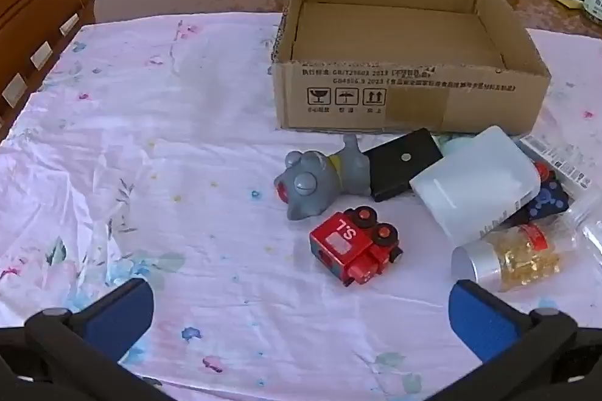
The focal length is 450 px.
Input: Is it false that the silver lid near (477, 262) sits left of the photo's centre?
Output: yes
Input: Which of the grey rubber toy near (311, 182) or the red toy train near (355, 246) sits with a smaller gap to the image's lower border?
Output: the red toy train
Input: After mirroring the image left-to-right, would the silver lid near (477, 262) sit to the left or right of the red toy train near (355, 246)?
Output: left
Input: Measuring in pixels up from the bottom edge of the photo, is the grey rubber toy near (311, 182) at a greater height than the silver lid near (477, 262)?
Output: yes
